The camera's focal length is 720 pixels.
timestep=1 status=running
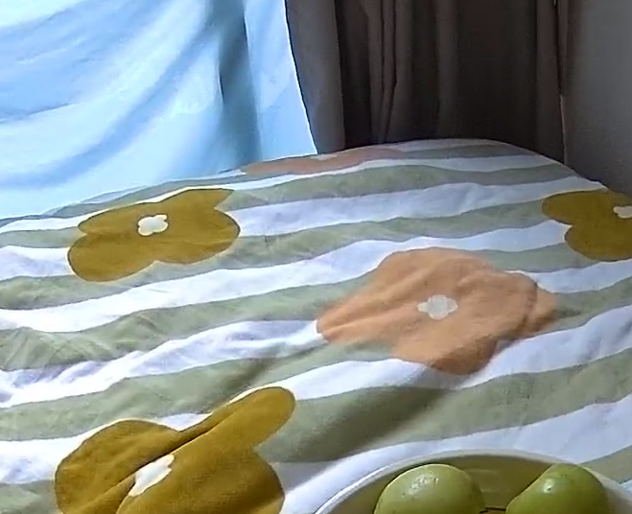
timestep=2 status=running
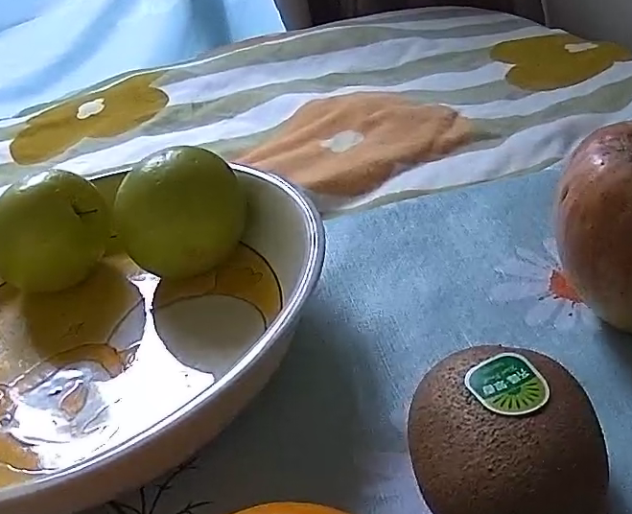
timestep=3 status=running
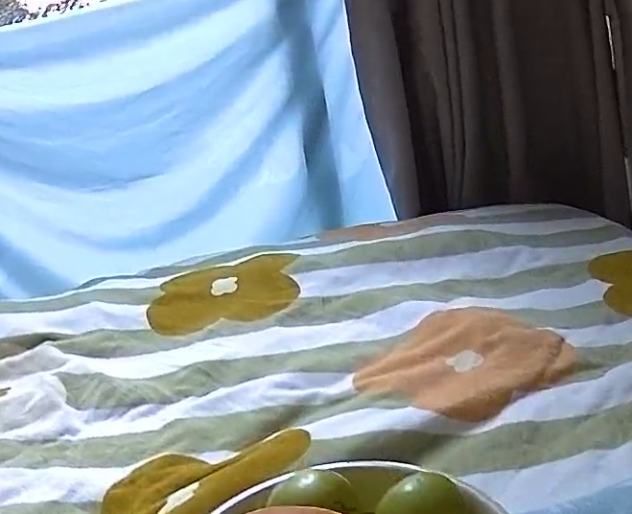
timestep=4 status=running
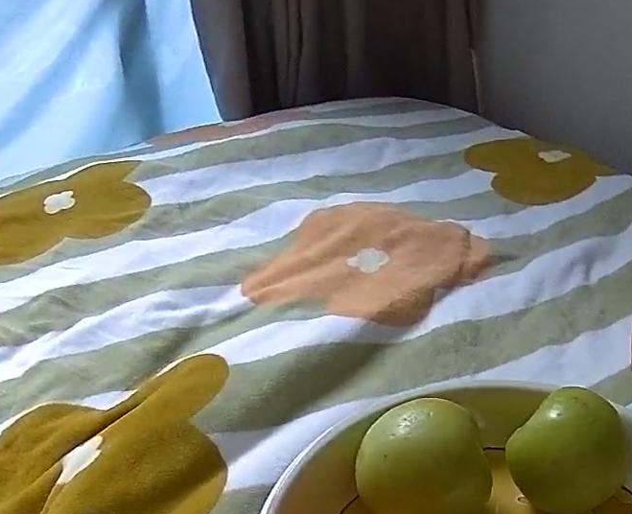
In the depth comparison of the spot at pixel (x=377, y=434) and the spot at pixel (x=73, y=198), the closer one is the spot at pixel (x=377, y=434).
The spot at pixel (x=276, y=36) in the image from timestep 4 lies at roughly 140 cm from the camera.
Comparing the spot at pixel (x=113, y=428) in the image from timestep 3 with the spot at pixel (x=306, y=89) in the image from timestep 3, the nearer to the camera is the spot at pixel (x=113, y=428) in the image from timestep 3.
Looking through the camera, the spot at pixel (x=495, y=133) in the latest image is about 120 cm away.
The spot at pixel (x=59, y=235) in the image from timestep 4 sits 93 cm from the camera.
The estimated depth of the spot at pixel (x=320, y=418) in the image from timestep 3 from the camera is 84 cm.
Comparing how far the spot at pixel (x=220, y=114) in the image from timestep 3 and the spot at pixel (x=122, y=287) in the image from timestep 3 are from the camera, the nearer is the spot at pixel (x=122, y=287) in the image from timestep 3.
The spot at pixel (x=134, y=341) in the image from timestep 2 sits 26 cm from the camera.
